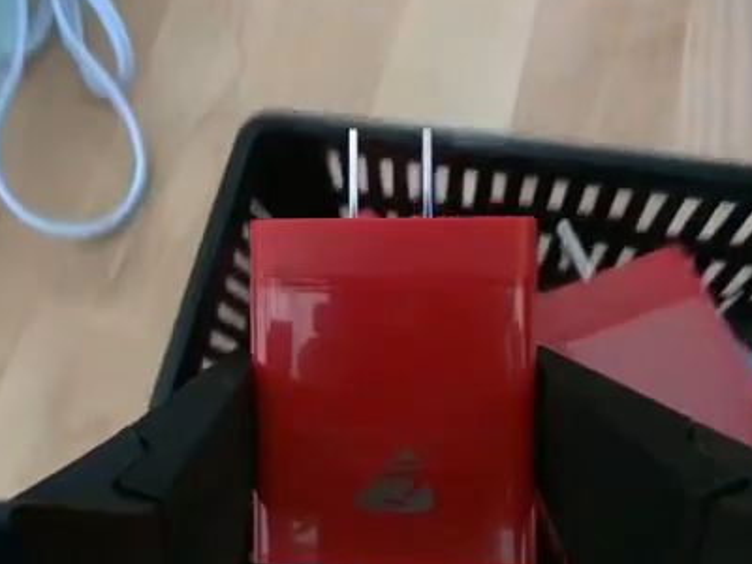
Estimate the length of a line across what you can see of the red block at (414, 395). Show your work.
True span: about 4.1 cm
Endpoints: (258, 395), (532, 395)
Apparent span = 532 - 258 = 274 px
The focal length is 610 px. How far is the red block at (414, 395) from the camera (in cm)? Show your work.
Distance = focal length * true span / apparent span = 610 * 4.1 / 274 = 9.1 cm
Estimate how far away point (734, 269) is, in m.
0.148
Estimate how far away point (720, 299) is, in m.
0.160
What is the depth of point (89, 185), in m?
0.223
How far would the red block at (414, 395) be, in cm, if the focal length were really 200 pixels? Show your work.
Distance = focal length * true span / apparent span = 200 * 4.1 / 274 = 3.0 cm
